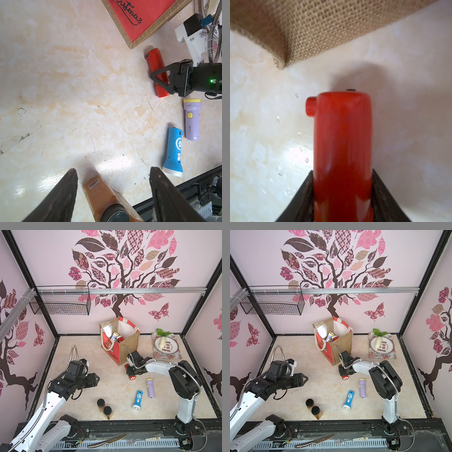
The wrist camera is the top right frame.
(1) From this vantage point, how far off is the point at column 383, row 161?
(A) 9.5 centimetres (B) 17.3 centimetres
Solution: A
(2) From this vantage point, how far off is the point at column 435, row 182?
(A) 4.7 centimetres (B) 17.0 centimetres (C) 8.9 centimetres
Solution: C
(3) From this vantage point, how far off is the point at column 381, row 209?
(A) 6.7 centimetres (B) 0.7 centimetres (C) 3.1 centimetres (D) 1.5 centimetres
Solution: A
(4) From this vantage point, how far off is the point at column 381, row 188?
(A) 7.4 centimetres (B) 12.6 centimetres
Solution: A
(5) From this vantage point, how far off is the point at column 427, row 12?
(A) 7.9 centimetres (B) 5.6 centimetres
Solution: A
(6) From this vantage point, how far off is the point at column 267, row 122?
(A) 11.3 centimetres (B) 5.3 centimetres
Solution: A
